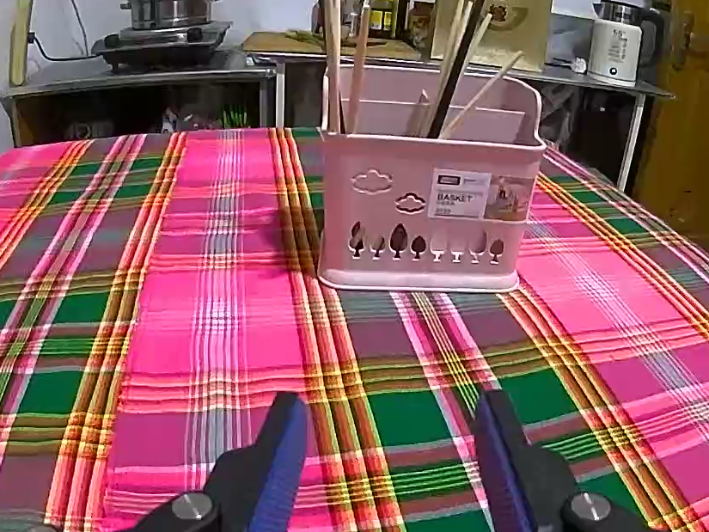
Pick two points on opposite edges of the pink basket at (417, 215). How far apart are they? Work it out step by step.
Physical span: about 13.8 cm
Edges: (324, 176), (535, 181)
Span in pixels = sqrt((535 - 324)^2 + (181 - 176)^2) = 211 px
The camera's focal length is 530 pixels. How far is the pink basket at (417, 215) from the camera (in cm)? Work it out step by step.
Depth = focal length * physical span / span in pixels = 530 * 13.8 / 211 = 34.7 cm
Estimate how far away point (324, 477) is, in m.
0.230
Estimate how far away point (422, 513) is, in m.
0.217
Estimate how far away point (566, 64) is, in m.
1.441
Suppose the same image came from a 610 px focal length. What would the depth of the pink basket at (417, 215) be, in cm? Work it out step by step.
Depth = focal length * physical span / span in pixels = 610 * 13.8 / 211 = 39.9 cm
